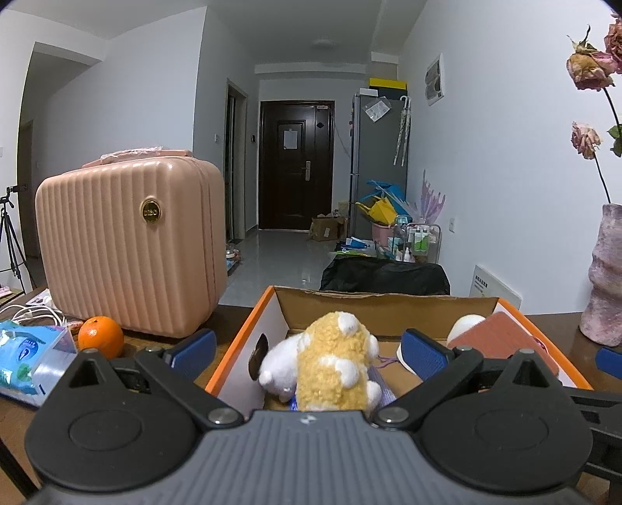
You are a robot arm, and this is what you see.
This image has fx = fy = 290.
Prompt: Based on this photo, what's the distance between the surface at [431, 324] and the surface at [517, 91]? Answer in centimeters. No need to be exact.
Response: ~113 cm.

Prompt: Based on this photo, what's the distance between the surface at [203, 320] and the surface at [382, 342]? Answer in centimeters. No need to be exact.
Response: ~25 cm.

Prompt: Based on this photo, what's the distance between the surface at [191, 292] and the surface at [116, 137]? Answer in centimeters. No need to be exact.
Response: ~300 cm.

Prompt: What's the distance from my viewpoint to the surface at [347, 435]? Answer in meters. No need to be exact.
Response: ~0.05 m.

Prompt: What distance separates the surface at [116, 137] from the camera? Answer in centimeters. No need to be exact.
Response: ~231 cm.

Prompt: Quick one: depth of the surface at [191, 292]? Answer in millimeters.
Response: ~338 mm.

